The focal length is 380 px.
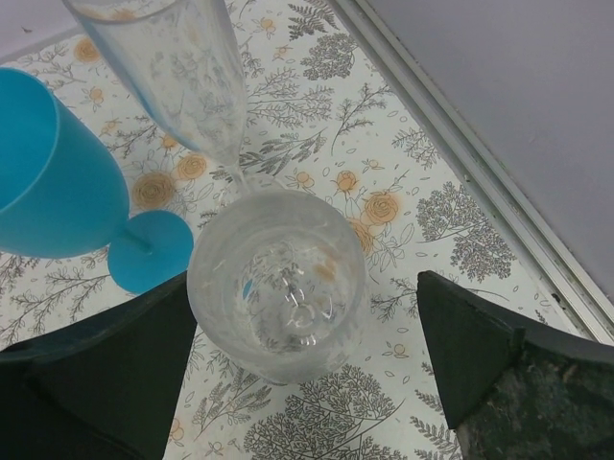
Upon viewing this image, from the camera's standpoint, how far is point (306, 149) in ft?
1.14

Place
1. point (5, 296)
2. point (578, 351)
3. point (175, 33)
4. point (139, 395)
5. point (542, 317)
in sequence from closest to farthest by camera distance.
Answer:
point (578, 351) → point (139, 395) → point (175, 33) → point (542, 317) → point (5, 296)

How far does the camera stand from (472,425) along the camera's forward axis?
0.10 m

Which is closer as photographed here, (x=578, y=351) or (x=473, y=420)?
(x=578, y=351)

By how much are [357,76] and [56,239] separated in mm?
301

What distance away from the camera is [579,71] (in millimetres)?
248

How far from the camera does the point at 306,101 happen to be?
366mm

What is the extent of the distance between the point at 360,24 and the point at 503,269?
295 mm

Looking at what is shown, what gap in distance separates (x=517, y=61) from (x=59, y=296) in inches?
16.41

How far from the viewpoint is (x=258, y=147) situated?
1.151 feet

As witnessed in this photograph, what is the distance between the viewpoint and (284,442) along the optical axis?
0.864 ft

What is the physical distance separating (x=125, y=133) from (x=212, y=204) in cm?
12.5

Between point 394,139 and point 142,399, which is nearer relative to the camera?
point 142,399

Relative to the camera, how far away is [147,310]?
0.10 m

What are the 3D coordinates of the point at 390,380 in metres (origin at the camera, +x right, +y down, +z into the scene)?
(0.059, 0.107, 0.273)

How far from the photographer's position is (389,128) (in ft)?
1.14

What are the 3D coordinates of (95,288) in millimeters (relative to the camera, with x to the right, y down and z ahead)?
(-180, 46, 313)
